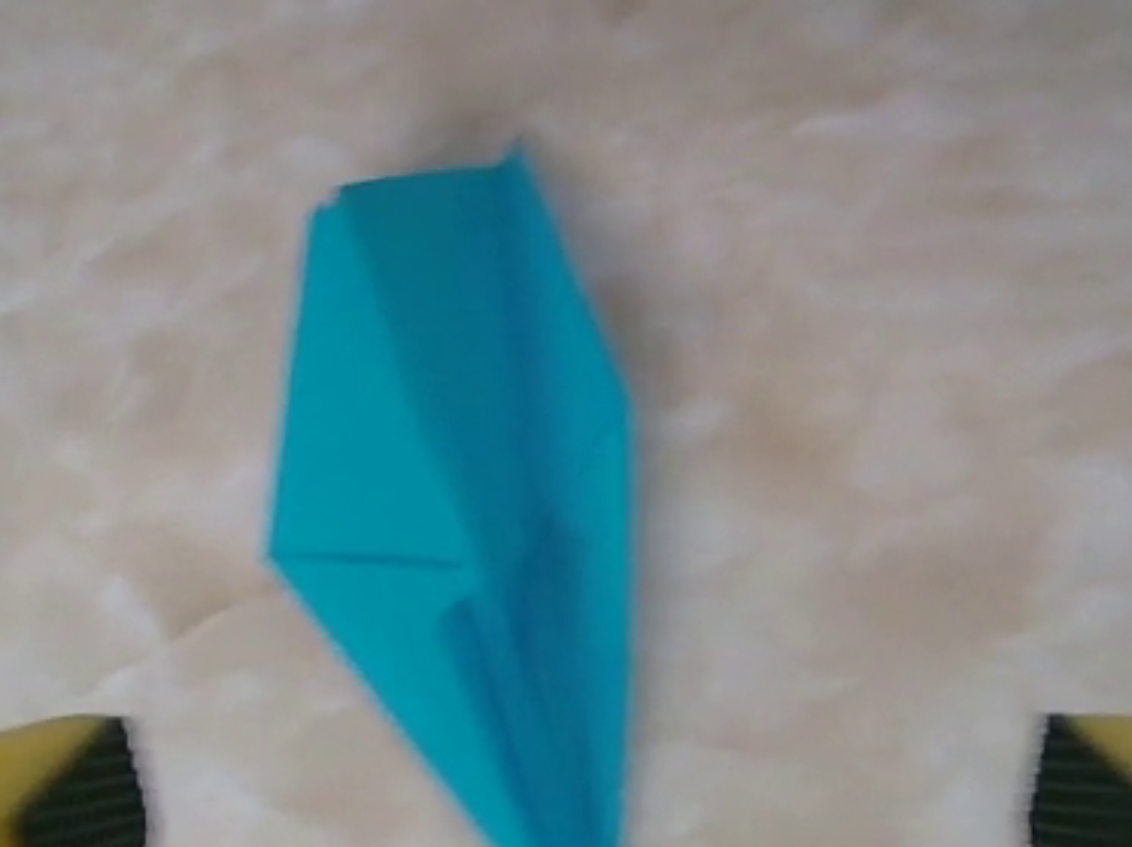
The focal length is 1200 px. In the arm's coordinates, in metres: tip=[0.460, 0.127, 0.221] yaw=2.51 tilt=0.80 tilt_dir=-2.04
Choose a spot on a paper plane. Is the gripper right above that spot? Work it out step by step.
Paper plane: pixel (477, 523)
Spot straight below the gripper: (727, 749)
Error right in the image: about -0.056 m
Error up in the image: about 0.053 m
Image right, in the arm's axes = (cos(yaw), sin(yaw)) = (cos(2.51), sin(2.51)) = (-0.807, 0.590)
Image up, in the arm's axes = (-sin(yaw), cos(yaw)) = (-0.590, -0.807)
Move = error right * image right + error up * image up = -0.056 * (-0.807, 0.590) + 0.053 * (-0.590, -0.807) = (0.014, -0.076) m
Goal = tip + move = (0.460, 0.127) + (0.014, -0.076) = (0.474, 0.051) m
Length of the move = sqrt(0.014^2 + (-0.076)^2) = 0.077 m
Lined up (within 0.02 m)? 0.077 >= 0.02, so no
